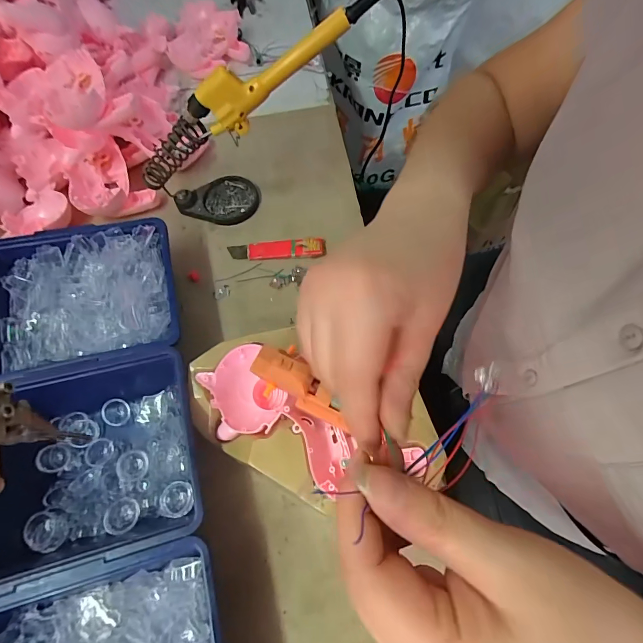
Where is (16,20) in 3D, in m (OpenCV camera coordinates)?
(-0.348, -0.344, 0.414)

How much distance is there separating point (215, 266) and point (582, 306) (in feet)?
1.115

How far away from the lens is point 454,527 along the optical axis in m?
0.120

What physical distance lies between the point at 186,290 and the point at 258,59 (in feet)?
1.294

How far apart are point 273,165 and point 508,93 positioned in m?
0.276

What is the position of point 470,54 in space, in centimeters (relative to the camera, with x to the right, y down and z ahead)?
(35.7, -63.8, 86.5)

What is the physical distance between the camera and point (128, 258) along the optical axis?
34.7 cm

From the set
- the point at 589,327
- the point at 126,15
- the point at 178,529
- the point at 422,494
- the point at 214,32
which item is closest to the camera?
the point at 422,494

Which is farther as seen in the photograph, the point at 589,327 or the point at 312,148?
the point at 312,148

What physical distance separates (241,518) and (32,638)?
14.9cm

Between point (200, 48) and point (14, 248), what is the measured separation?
0.427 meters

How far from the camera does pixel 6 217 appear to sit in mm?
420

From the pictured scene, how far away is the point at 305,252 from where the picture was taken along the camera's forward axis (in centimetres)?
39.8

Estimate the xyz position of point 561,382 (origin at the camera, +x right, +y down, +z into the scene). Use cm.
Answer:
(14.1, 3.6, 21.3)

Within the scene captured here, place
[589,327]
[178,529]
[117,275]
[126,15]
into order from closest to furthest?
[589,327] < [178,529] < [117,275] < [126,15]

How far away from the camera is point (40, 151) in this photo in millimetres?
461

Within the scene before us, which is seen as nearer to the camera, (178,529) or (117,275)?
(178,529)

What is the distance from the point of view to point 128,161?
0.466 m

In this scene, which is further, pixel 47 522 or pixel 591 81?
pixel 47 522

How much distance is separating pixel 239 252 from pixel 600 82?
0.326 meters

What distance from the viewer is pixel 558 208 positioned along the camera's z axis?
0.220m

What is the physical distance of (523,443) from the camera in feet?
0.887

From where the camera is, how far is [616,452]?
0.183 meters
